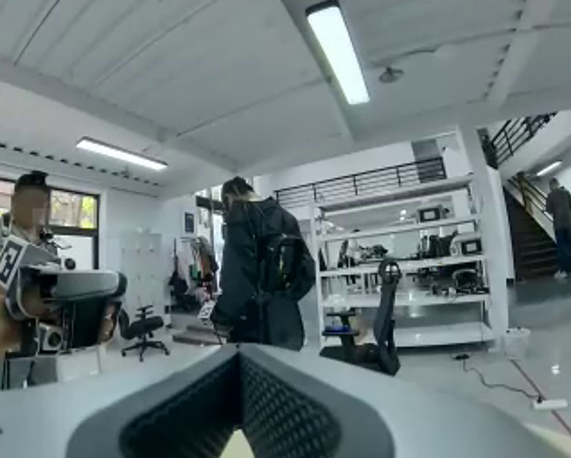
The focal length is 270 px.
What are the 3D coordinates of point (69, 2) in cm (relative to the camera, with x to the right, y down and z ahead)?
(-129.7, -142.1, 102.0)

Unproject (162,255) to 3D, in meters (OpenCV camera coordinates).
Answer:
(-2.281, 0.534, 4.722)

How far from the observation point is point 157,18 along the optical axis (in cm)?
138.6

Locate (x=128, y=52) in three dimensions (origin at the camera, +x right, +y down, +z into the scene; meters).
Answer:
(-1.173, -1.364, 1.610)

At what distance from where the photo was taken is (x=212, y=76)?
2123mm

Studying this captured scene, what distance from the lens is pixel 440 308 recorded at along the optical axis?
3956 mm

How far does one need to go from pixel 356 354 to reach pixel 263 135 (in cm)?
279.5

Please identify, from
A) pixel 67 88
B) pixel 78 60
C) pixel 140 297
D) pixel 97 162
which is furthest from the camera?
pixel 140 297

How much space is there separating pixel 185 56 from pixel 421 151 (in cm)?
883.6

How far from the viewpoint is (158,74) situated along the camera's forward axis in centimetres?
194.5

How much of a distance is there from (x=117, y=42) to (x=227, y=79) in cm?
101.0

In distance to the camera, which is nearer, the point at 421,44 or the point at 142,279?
the point at 421,44

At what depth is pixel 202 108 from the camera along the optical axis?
2602 mm

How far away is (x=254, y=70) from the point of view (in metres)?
2.16

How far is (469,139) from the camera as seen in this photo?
3089mm

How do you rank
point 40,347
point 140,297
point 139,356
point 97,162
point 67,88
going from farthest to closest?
point 140,297, point 97,162, point 139,356, point 67,88, point 40,347

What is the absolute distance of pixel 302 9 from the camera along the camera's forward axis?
1560 millimetres

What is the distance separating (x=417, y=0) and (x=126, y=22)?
6.812 feet

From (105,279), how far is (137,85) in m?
2.48

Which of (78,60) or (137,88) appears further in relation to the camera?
(137,88)

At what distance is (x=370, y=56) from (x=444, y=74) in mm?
981

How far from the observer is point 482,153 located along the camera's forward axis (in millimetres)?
3017
